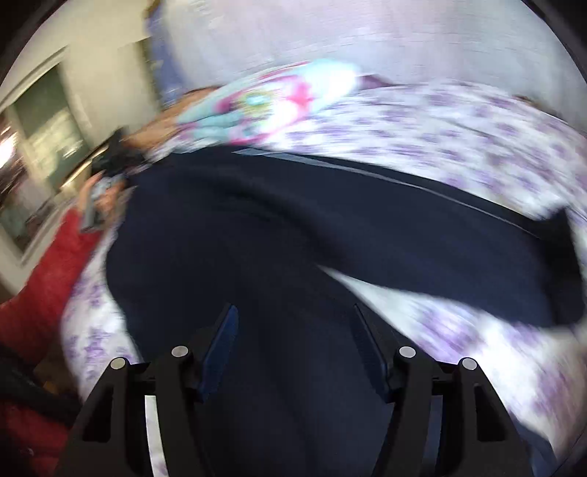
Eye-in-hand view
### What distance is there between the purple-flowered bedsheet located at (458, 124) and the dark navy pants located at (330, 228)?
39.2 centimetres

### What's the 3D distance the spot at pixel (194, 344) to the spot at pixel (286, 201)?
20.8 centimetres

### When you look at this picture and think about how far things are from the camera, which would you say is nearer, the purple-flowered bedsheet located at (458, 124) or the spot at pixel (286, 201)?
the spot at pixel (286, 201)

### Who is nearer to the camera, the dark navy pants located at (330, 228) or the spot at pixel (120, 263)?
the dark navy pants located at (330, 228)

### distance the spot at pixel (203, 332) and the spot at pixel (136, 248)
29.7 centimetres

### Looking at this photo, what's the depth of the spot at pixel (136, 248)?
29.1 centimetres

